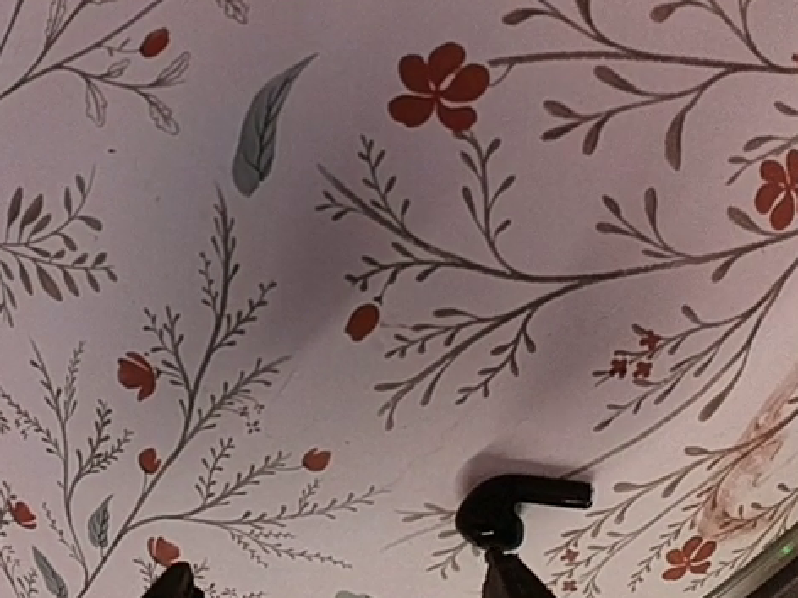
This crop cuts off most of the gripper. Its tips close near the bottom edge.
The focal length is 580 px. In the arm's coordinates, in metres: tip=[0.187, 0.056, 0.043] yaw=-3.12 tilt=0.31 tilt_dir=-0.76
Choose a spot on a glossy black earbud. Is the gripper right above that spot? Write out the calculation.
Glossy black earbud: at (489, 522)
Where the gripper would land: (377, 479)
Gap right in the image ≈ 0.027 m
Gap up in the image ≈ -0.007 m
Image right, in the arm's axes = (cos(yaw), sin(yaw)) = (cos(-3.12), sin(-3.12)) = (-1.000, -0.022)
Image up, in the arm's axes = (-sin(yaw), cos(yaw)) = (0.022, -1.000)
Move = gap right · image right + gap up · image up = 0.027 · (-1.000, -0.022) + (-0.007) · (0.022, -1.000) = (-0.027, 0.006) m
New position = tip + move = (0.187, 0.056) + (-0.027, 0.006) = (0.160, 0.062) m
Distance to move = √((-0.027)² + 0.006²) = 0.028 m
Lined up (within 0.02 m)? 0.028 ≥ 0.02, so no
